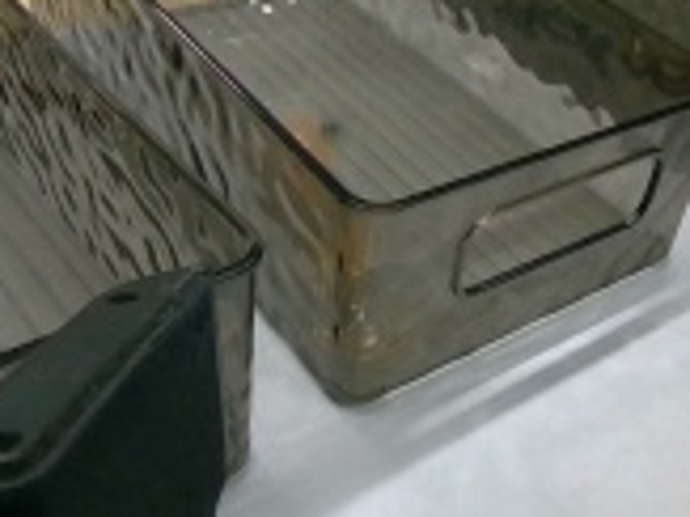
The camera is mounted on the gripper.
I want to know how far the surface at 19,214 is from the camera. 33.0cm
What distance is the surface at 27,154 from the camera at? 33.6cm
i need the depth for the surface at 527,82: 38.0cm
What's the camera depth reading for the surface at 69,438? 7.3cm
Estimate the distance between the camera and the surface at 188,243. 24.3cm
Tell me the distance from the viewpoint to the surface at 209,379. 9.7cm
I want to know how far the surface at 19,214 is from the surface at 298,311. 11.3cm
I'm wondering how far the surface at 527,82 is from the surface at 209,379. 30.9cm
